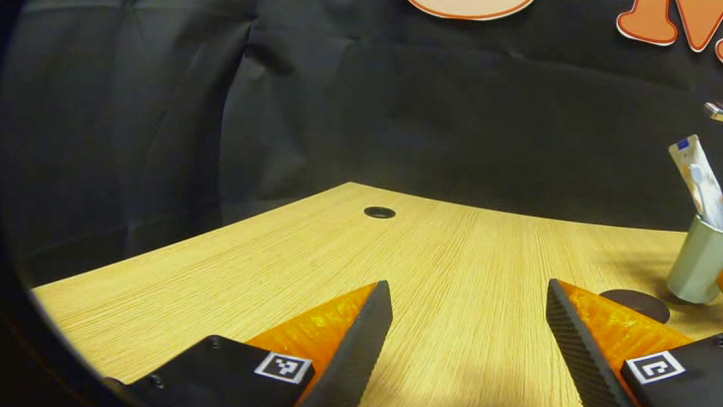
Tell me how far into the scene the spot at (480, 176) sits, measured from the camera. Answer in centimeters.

Somewhere near 58.7 cm.

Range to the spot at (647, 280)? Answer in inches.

Estimated at 11.9 in.

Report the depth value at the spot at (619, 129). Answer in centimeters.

Somewhere near 40.8 cm.

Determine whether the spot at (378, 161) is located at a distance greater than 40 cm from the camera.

yes

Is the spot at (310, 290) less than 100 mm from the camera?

no

